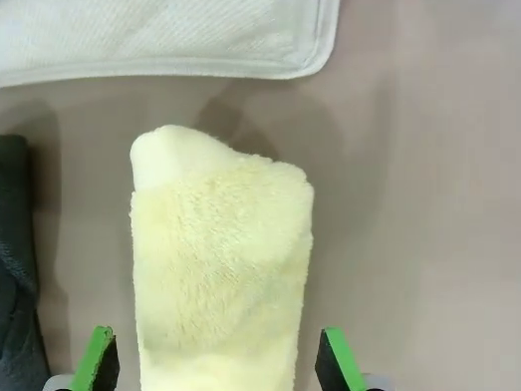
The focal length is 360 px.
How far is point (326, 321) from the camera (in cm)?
19.8
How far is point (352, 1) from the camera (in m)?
0.146
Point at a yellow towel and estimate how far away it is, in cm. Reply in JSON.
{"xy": [220, 276], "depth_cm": 12.8}
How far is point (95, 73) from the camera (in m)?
0.186
